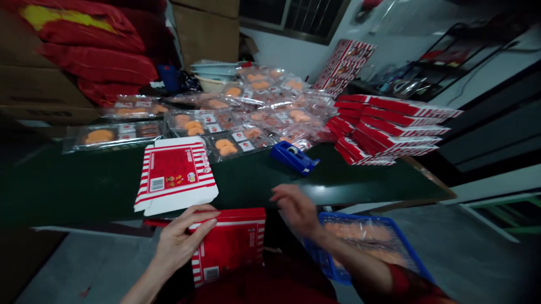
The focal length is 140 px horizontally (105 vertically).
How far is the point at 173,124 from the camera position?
1.534ft

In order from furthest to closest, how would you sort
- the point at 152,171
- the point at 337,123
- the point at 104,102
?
the point at 104,102, the point at 337,123, the point at 152,171

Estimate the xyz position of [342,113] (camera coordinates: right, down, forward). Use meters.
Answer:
(0.273, -0.194, 0.538)

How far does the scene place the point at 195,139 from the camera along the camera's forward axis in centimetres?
43.1

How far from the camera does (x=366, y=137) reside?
45.3 cm

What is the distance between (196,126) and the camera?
47.0 cm

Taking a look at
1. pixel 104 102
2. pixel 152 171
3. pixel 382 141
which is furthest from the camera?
pixel 104 102

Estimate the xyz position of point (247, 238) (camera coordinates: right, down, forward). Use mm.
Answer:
(-42, 208, 240)

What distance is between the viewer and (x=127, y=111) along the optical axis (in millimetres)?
466

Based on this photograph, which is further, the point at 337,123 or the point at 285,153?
the point at 337,123

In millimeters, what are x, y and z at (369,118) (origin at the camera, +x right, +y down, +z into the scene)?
(300, -134, 432)

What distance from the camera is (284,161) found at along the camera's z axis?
1.406 ft

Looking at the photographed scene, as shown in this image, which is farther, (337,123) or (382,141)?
(337,123)

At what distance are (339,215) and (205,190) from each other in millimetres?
882

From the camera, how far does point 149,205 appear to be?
0.259 metres

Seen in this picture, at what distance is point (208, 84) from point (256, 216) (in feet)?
2.868

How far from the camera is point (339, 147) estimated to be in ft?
1.865

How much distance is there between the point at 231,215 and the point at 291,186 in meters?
0.126

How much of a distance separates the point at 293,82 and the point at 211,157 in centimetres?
64.1

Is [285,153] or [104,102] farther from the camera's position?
[104,102]

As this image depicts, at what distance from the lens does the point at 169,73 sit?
67.0 centimetres

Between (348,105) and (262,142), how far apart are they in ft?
1.146

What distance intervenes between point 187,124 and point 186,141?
0.105 meters
